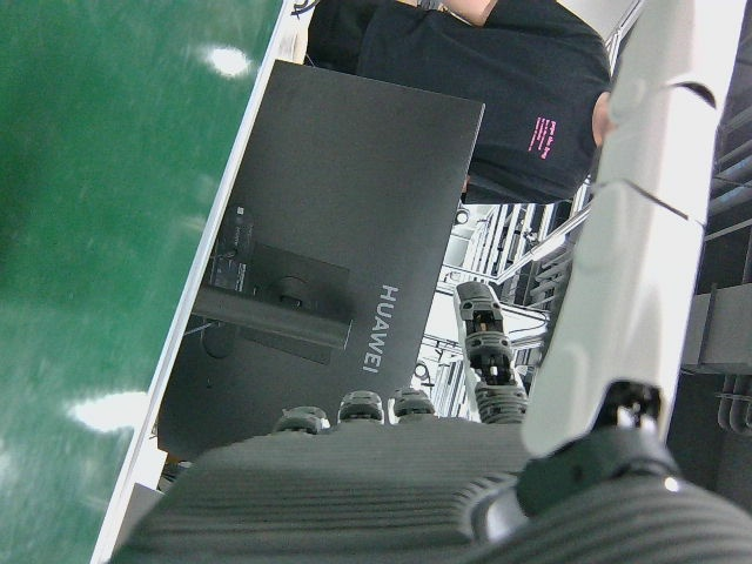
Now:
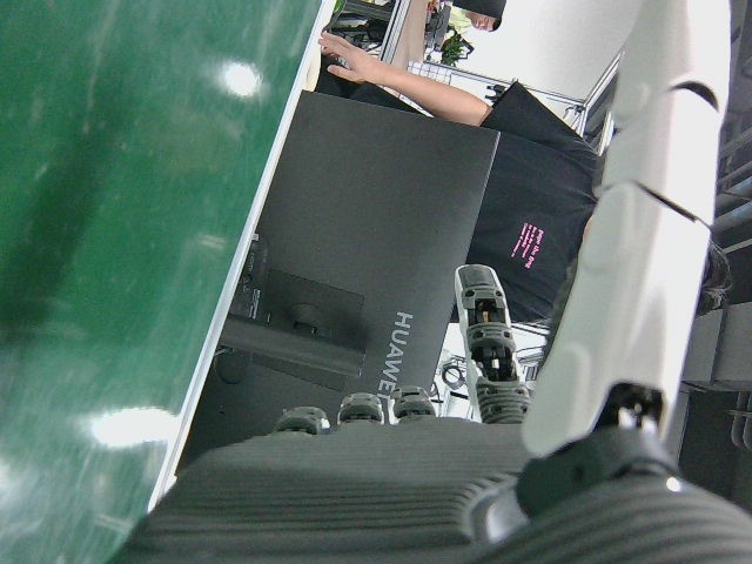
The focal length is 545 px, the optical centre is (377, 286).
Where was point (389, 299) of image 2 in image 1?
[374, 272]
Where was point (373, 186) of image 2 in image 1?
[357, 159]
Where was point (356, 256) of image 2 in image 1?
[341, 230]
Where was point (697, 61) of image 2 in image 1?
moved
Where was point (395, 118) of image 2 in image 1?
[380, 90]
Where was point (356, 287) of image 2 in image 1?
[341, 260]
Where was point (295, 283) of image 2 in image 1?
[281, 257]
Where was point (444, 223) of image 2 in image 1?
[429, 196]
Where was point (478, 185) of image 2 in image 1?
[462, 157]
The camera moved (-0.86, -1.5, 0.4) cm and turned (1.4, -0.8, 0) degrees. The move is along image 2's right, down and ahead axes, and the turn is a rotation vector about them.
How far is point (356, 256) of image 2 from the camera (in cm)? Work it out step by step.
Same point in image 1: (341, 230)
Lens distortion: small
With the camera's turn undone = (341, 230) rotated by (-1.4, 0.8, 0) degrees = (349, 243)
Parallax in y = 243 - 256 = -13 px
Pixels from centre = 243 - 286 = -43 px
Depth = (focal length · move down - pixels from centre · move ahead) / parallax = (545 · (-1.5) - (-43) · 0.4) / (-13) = (-817.5 - (-17.2)) / (-13) = -800.3 / (-13) = 61.6 cm
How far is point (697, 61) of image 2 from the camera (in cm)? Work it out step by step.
Same point in image 1: it moved, so can't triangulate
Depth by eye ≈ 8.3 cm
